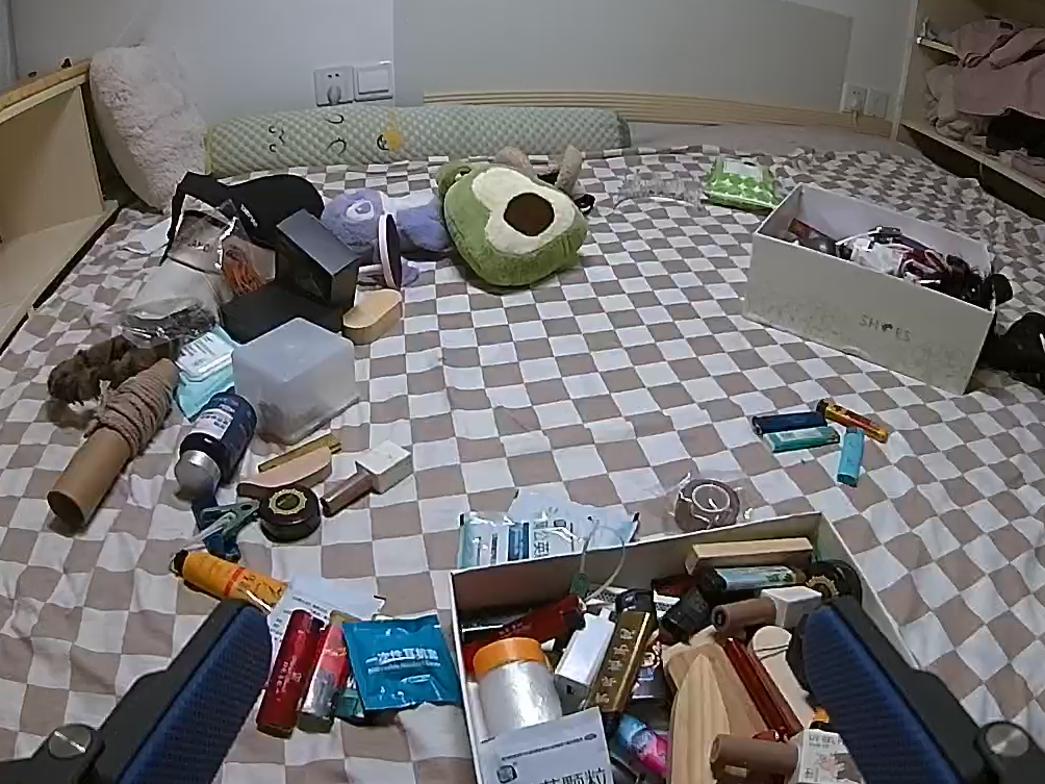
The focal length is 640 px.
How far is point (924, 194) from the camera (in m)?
1.181
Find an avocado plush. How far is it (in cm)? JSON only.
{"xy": [511, 224], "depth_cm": 76.2}
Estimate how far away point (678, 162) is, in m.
1.214
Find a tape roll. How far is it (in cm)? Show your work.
Position in the image: (708, 504)
Opposite edges: (673, 504), (740, 504)
Span in the image = 740 - 673 = 67 px
True span: about 5.2 cm
Depth = focal length * true span / span in the image = 640 * 5.2 / 67 = 49.7 cm
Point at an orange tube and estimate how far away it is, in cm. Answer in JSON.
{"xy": [219, 574], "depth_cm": 40.3}
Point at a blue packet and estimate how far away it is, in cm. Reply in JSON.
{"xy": [398, 661], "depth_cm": 35.7}
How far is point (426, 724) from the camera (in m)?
0.340
